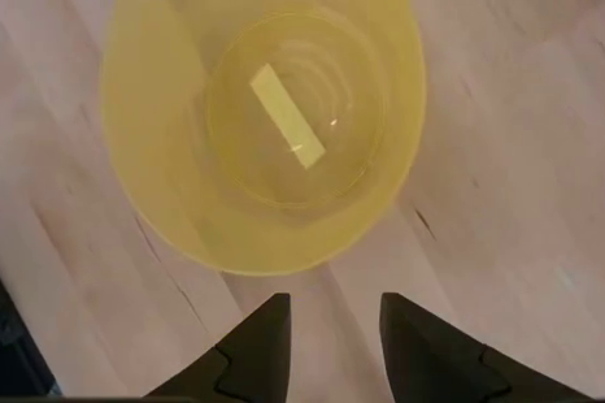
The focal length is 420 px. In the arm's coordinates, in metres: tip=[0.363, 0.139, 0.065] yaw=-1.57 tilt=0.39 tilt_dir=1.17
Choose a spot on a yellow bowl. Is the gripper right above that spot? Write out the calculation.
Yellow bowl: pixel (262, 91)
Spot straight below the gripper: (389, 248)
Offset right in the image ≈ -0.055 m
Offset up in the image ≈ 0.064 m
Image right, in the arm's axes = (cos(yaw), sin(yaw)) = (cos(-1.57), sin(-1.57)) = (0.001, -1.000)
Image up, in the arm's axes = (-sin(yaw), cos(yaw)) = (1.000, 0.001)
Move = offset right × image right + offset up × image up = -0.055 × (0.001, -1.000) + 0.064 × (1.000, 0.001) = (0.064, 0.055) m
Goal = tip + move = (0.363, 0.139) + (0.064, 0.055) = (0.427, 0.194) m
Distance to move = √(0.064² + 0.055²) = 0.084 m
Lined up (within 0.02 m)? 0.084 ≥ 0.02, so no
